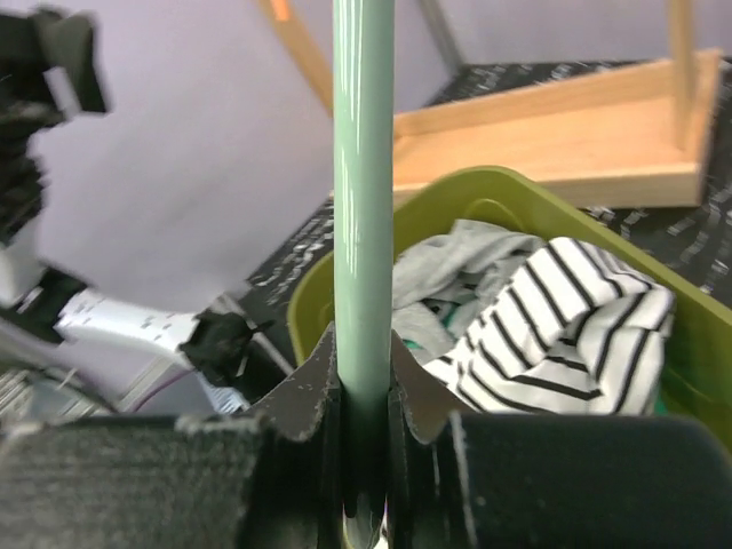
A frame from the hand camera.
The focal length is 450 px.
Q1. How much extra distance from the camera does the spot at (41, 382) have compared with the spot at (358, 111) (millimeters)?
A1. Roughly 711mm.

Q2. Work out which of the spot at (587, 281) and the spot at (379, 119) is closer to the camera.
A2. The spot at (379, 119).

Q3. Please tell me the depth of the spot at (114, 356) as seen from the camera. Measure in millimeters.
A3. Roughly 837mm.

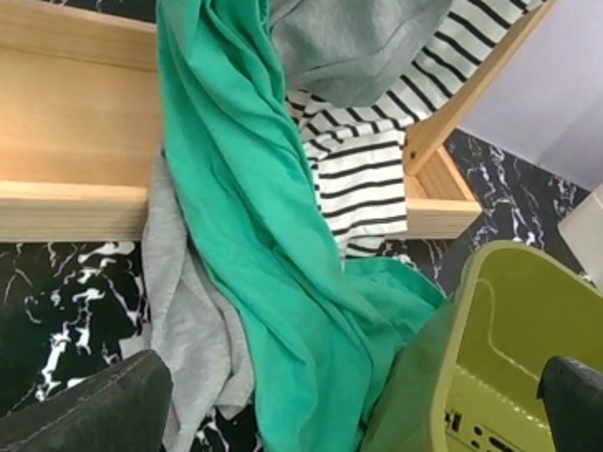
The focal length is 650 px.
Q4. How much extra distance from the camera does the spot at (136, 161) have compared with the spot at (202, 356) (millimeters)?
A4. Roughly 145mm.

Q5. Work out which of the spot at (352, 323) and the spot at (131, 451) is closer to the camera.
A5. The spot at (131, 451).

Q6. Please tell me the depth of the spot at (436, 103) as seen from the camera. Measure in millimeters.
A6. Roughly 583mm.

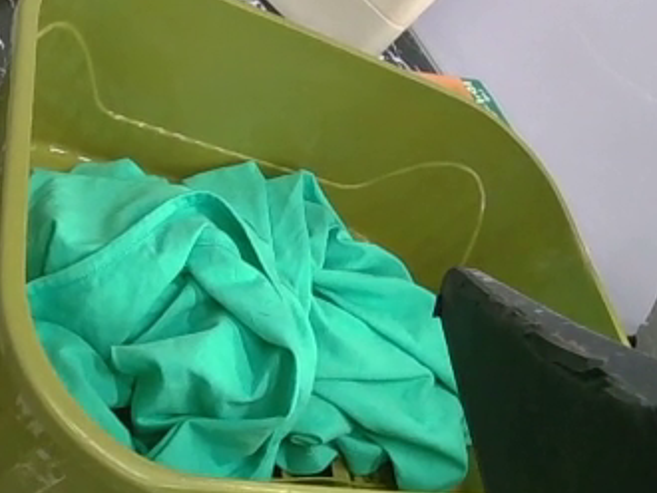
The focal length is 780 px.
Q7. How much extra distance from the camera does the spot at (329, 464) have compared with the spot at (148, 428) (millimeters)?
A7. Roughly 138mm.

Q8. Work out which of the spot at (586, 197) and the spot at (337, 112) is closer to the camera.
A8. The spot at (337, 112).

Q9. Please tell me the depth of the spot at (401, 464) as seen from the camera. Measure in millimeters.
A9. Roughly 495mm.

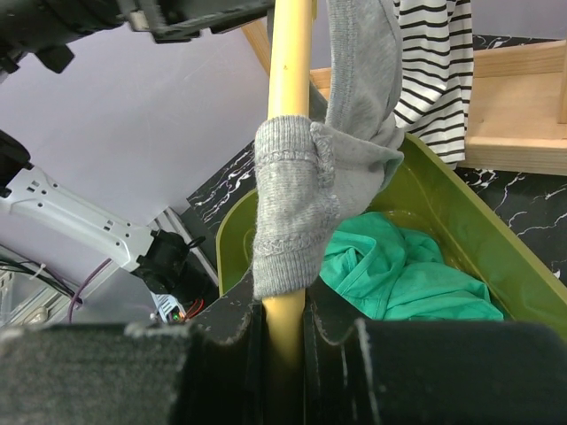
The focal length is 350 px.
Q10. How much extra distance from the camera does the spot at (88, 114) have compared with the spot at (300, 262) (millimeters)?
A10. Roughly 609mm.

Q11. Work out which of the spot at (112, 37) and the spot at (19, 286) is closer to the camera.
A11. The spot at (112, 37).

Q12. Please tell me the depth of the spot at (443, 53) as seen from the camera. Measure in millimeters.
A12. Roughly 433mm.

